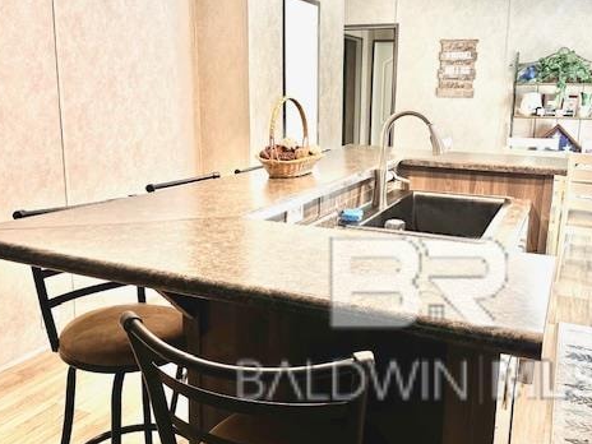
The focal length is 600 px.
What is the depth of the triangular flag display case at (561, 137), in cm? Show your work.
Opposite edges: (552, 127), (580, 152)
True span ≈ 37.3 cm
Span in the image = √((580 − 552)² + (152 − 127)²) = 38 px
Distance = focal length × true span ÷ span in the image = 600 × 37.3 ÷ 38 = 588.9 cm
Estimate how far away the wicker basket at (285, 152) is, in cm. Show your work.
Opposite edges: (288, 96), (288, 179)
True span ≈ 33.4 cm
Span in the image = 179 − 96 = 83 px
Distance = focal length × true span ÷ span in the image = 600 × 33.4 ÷ 83 = 241.4 cm
